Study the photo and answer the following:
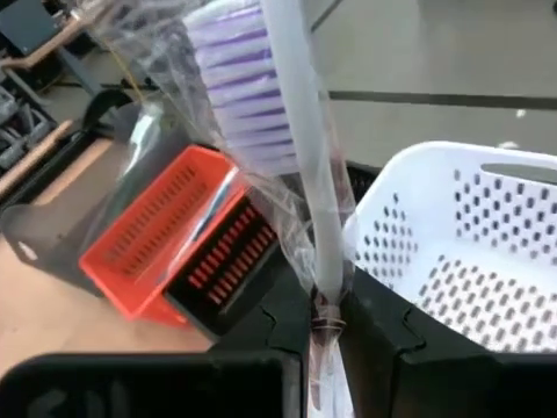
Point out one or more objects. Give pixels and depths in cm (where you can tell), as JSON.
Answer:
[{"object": "wrapped purple toothbrush", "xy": [257, 70]}, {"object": "white bin", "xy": [513, 232], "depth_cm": 21.2}]

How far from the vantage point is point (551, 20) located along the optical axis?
165.8 cm

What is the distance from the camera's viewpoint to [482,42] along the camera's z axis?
1.76 m

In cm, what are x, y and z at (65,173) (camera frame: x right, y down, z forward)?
(-34.0, -5.7, 59.9)

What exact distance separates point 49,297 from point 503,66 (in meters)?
1.84

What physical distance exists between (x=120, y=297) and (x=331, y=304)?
245 millimetres

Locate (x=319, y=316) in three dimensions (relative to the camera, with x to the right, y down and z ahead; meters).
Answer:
(0.009, 0.024, 0.084)

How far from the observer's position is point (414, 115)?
5.338 ft

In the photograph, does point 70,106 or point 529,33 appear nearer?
point 529,33

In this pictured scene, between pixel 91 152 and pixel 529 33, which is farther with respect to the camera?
pixel 529 33

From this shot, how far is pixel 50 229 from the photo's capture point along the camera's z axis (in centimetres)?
37.7

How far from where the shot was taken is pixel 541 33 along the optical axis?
64.25 inches

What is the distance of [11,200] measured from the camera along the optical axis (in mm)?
583

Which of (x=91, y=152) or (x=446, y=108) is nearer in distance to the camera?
(x=91, y=152)

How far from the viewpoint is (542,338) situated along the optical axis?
0.20 meters

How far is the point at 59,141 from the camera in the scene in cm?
64.4

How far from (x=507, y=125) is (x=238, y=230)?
56.64 inches

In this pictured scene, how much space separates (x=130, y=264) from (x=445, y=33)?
2.09 meters
